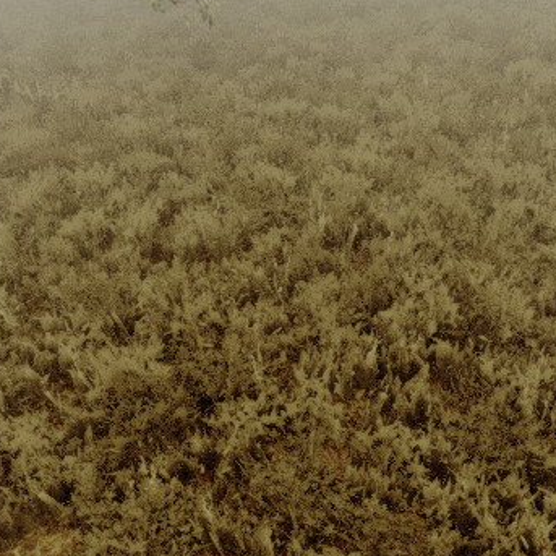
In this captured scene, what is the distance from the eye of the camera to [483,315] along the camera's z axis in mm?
4066

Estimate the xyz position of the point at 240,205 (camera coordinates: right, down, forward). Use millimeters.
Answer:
(-449, -870, 6046)

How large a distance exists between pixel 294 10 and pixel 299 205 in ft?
39.3

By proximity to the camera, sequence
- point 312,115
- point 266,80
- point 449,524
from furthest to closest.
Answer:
1. point 266,80
2. point 312,115
3. point 449,524

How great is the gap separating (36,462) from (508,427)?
309 centimetres

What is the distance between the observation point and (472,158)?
6762 mm

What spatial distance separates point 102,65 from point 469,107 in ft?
25.4

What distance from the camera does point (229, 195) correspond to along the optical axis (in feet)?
19.6

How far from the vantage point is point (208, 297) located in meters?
4.31

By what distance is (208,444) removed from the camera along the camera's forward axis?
3591mm

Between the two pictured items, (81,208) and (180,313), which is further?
(81,208)

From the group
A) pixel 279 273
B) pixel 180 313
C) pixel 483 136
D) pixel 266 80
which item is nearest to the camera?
pixel 180 313

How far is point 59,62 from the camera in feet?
35.5

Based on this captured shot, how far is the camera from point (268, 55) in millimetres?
10994

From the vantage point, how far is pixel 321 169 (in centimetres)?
630

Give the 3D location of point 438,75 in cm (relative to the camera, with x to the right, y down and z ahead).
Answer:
(305, -390, 989)

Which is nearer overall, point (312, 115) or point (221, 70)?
point (312, 115)

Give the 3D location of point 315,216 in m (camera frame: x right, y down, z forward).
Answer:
(0.40, -0.70, 5.76)

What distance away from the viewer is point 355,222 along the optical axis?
5541mm

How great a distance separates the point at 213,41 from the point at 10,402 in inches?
409

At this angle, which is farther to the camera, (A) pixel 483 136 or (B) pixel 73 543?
(A) pixel 483 136

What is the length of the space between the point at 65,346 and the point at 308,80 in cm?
716

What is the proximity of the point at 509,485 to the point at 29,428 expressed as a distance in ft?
10.2
